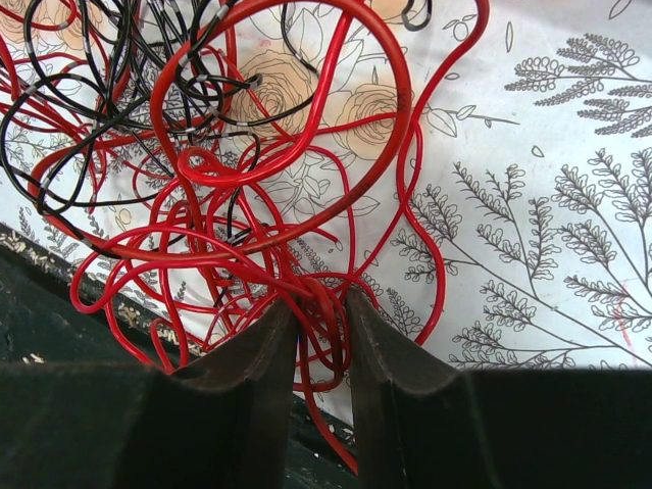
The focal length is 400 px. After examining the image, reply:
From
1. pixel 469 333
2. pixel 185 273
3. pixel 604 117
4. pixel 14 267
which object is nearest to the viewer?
pixel 604 117

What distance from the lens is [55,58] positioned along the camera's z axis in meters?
0.188

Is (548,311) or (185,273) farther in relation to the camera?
(185,273)

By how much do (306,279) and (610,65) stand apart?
113 mm

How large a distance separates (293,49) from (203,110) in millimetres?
44

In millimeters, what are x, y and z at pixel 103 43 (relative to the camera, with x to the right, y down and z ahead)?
(-98, -89, 176)

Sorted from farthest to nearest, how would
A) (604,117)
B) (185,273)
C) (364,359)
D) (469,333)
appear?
(185,273) > (469,333) > (604,117) > (364,359)

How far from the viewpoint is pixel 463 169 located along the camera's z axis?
5.20 inches

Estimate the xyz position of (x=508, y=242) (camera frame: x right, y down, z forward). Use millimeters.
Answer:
(60, -1, 131)

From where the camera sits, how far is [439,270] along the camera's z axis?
139 mm

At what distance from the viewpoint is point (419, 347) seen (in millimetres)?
89

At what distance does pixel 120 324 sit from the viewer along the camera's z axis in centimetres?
21.3

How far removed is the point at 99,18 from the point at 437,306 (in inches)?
7.36

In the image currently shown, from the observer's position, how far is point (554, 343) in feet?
0.427

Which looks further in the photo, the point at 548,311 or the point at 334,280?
the point at 334,280

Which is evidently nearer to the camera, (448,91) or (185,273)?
(448,91)

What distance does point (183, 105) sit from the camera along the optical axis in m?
0.165

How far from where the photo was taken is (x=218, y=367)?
3.07 inches

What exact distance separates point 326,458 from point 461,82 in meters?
0.159

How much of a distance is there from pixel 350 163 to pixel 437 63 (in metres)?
0.043

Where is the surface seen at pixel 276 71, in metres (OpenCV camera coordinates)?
(-0.019, -0.064, 0.150)

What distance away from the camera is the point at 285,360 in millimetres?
107

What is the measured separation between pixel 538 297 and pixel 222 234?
0.118 m
